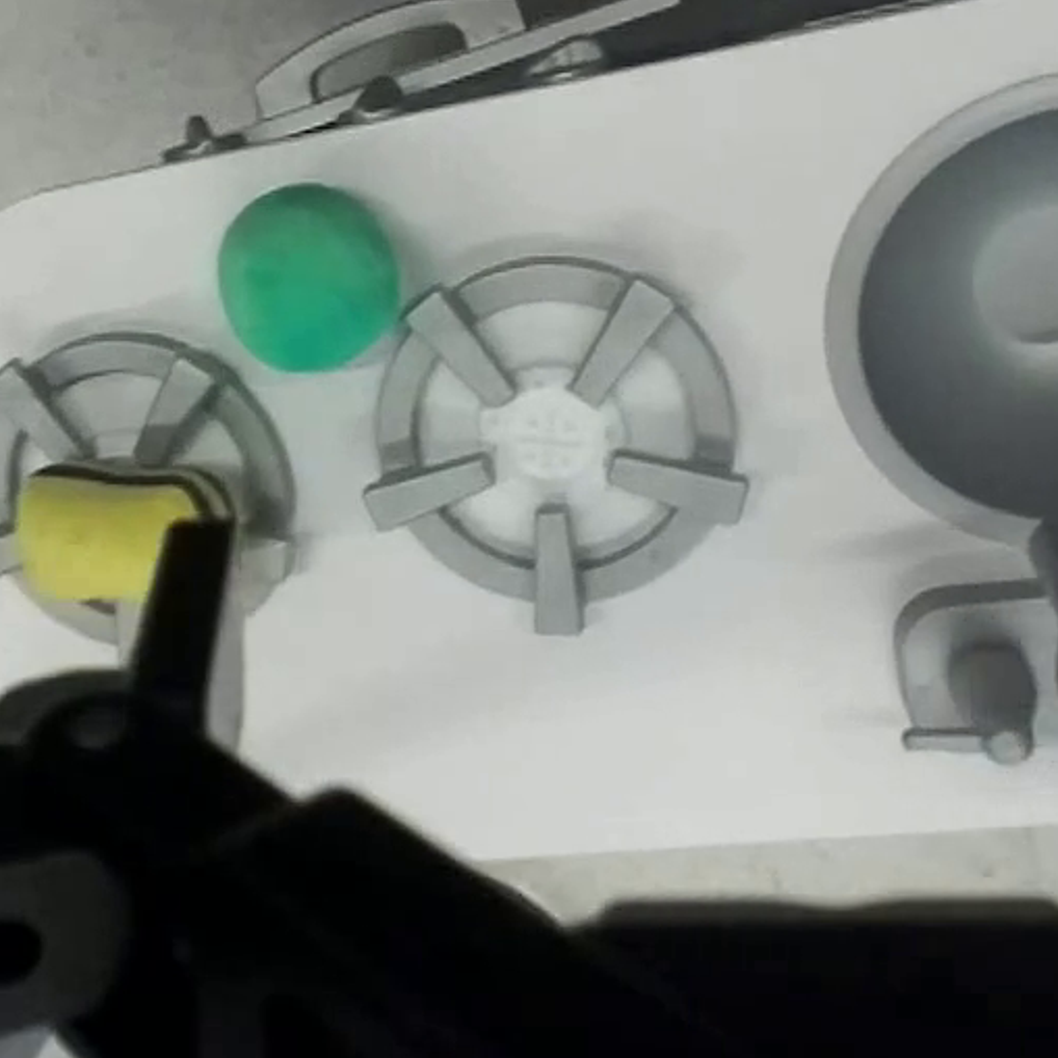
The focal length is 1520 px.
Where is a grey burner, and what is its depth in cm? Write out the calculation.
Location: (568, 450)
Endpoints: (406, 333), (707, 530)
Span in the image = sqrt((707 - 406)**2 + (530 - 333)**2) = 360 px
Real span ~ 13.6 cm
Distance = focal length * real span / span in the image = 1520 * 13.6 / 360 = 57.4 cm
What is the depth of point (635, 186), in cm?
55.3
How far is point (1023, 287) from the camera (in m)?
0.534
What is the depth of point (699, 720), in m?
0.605
